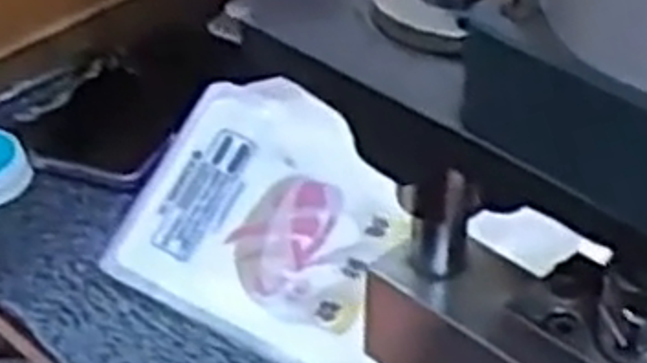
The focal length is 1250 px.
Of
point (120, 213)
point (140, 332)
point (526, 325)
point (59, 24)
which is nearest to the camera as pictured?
point (526, 325)

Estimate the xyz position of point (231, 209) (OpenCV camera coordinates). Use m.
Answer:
(-0.051, 0.016, 0.693)

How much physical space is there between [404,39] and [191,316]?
1.110 ft

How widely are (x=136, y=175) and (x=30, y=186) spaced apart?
0.07 meters

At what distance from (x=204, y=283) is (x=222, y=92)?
11.7 cm

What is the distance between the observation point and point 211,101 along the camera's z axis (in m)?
0.73

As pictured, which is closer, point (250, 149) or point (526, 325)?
point (526, 325)

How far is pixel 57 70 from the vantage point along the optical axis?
85.4 cm

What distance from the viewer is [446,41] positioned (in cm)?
36.5

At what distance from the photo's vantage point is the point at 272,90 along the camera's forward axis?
28.33 inches

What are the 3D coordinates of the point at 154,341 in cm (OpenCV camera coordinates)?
(-9.0, 8.5, 66.2)

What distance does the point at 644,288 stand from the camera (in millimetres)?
364

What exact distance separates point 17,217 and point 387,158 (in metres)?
0.44

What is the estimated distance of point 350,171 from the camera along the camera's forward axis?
2.238 ft

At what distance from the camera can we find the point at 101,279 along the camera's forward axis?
0.69m

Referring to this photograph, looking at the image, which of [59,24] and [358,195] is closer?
[358,195]

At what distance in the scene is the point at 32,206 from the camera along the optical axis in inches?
29.81

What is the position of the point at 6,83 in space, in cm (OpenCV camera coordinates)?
(-21.6, -6.7, 85.4)

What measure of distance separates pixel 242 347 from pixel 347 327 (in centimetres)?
5.7

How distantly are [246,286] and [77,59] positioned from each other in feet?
0.89

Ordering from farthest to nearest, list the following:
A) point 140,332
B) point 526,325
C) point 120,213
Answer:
point 120,213, point 140,332, point 526,325

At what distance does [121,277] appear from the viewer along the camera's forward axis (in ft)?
2.27

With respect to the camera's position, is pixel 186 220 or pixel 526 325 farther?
pixel 186 220
